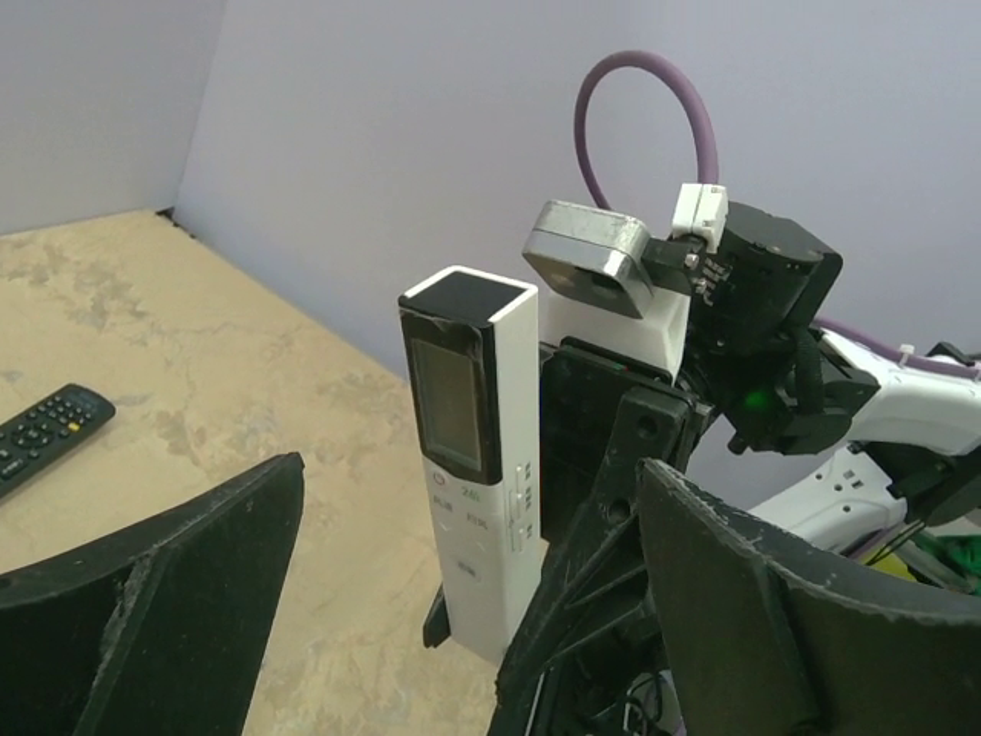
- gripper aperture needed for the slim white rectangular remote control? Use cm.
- 3.4 cm
